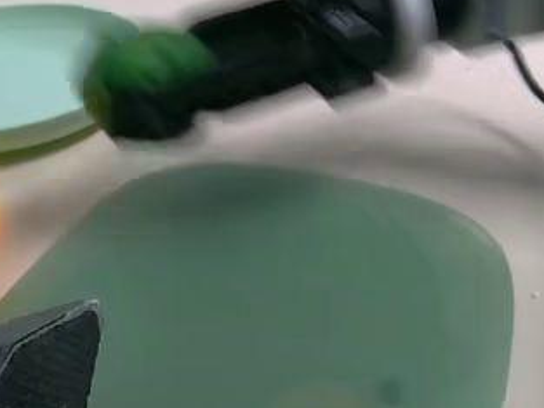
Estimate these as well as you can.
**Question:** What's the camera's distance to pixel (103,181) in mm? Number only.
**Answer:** 379

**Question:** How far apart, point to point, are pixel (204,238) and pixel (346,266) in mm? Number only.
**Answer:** 69

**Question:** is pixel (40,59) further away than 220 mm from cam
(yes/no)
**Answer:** yes

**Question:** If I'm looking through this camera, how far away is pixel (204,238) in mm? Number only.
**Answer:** 328

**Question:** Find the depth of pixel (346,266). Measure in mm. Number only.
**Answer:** 310

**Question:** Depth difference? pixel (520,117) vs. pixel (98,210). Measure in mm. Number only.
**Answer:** 71

